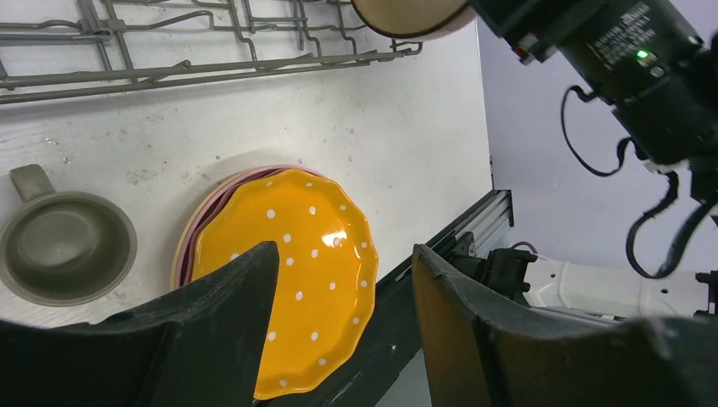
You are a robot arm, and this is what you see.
Q: Which way is the scalloped orange white-dotted plate at (290, 208) from the gripper, left or right?
A: left
Q: Q: lateral offset of the handle at (28, 177) from the end effector's fingertips.
A: 178 millimetres left
Q: Does the grey-green cup at (68, 237) appear on the right-hand side relative to the gripper?
A: no
Q: How far does the TCP still need to travel forward to reach the level of the scalloped orange white-dotted plate at (290, 208)?
A: 130 millimetres
Q: Looking down the gripper's axis, how far ahead of the tips is the grey-green cup at (68, 237)?
A: 54 millimetres
